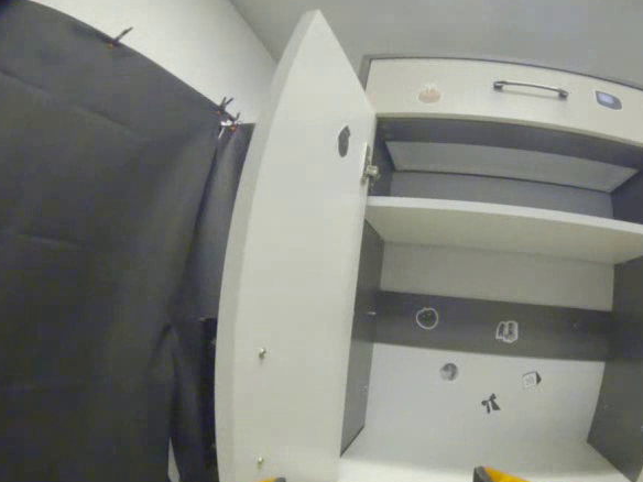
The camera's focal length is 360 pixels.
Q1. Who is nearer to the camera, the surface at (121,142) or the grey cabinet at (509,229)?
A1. Weighing the surface at (121,142) against the grey cabinet at (509,229) for camera distance, the nearer is the grey cabinet at (509,229).

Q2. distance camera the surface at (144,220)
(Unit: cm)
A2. In camera coordinates, the surface at (144,220) has a depth of 99.4 centimeters.

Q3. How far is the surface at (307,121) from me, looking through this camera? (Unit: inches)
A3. The z-distance from the camera to the surface at (307,121) is 12.1 inches.

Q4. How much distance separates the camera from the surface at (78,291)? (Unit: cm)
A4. From the viewpoint of this photo, the surface at (78,291) is 75.7 centimeters away.

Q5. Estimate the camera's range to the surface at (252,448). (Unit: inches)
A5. In camera coordinates, the surface at (252,448) has a depth of 8.7 inches.

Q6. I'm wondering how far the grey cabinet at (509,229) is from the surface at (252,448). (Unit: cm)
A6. distance from the surface at (252,448) to the grey cabinet at (509,229) is roughly 49.3 centimeters

